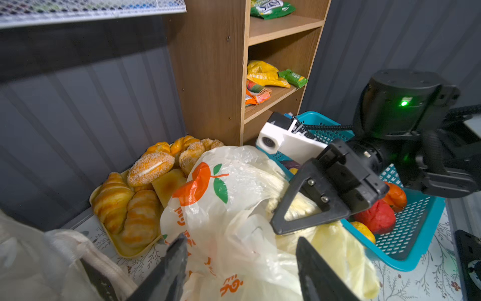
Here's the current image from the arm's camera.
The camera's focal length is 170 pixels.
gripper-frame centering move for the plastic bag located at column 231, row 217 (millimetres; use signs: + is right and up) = (-7, -38)
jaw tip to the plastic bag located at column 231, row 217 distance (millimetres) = 68
